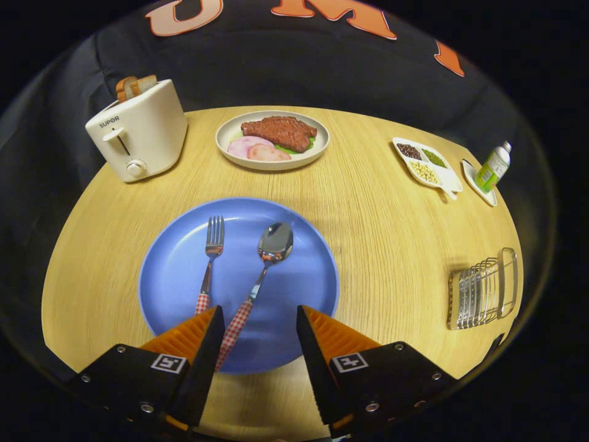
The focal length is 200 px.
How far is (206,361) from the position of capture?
0.074m

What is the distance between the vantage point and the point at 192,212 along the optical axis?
0.216 metres

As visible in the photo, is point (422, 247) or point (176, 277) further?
point (422, 247)

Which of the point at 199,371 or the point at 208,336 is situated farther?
the point at 208,336

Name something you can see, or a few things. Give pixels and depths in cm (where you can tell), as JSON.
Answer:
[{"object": "spoon", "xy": [272, 244], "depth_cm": 21.2}, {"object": "fork", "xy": [213, 245], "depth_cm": 21.4}, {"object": "wire cutlery holder", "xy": [483, 288]}, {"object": "small bottle", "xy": [494, 166]}, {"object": "white toaster", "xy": [139, 132], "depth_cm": 20.3}, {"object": "blue plate", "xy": [170, 277], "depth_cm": 18.3}]

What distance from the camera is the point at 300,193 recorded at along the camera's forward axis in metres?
0.285

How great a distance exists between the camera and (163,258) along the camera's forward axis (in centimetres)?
18.9

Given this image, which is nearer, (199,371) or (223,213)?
(199,371)

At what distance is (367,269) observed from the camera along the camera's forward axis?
225 millimetres

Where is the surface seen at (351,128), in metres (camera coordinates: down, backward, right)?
(-0.249, -0.419, 0.143)

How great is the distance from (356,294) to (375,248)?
0.074 m

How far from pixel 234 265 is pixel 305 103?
586 millimetres

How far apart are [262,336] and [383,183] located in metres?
0.306

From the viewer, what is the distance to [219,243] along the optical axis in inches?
8.52

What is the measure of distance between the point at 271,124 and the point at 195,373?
41.0 cm

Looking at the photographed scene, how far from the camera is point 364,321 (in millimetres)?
187

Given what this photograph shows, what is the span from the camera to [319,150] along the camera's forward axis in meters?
0.302

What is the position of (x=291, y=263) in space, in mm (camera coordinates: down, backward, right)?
(52, -212, -3)
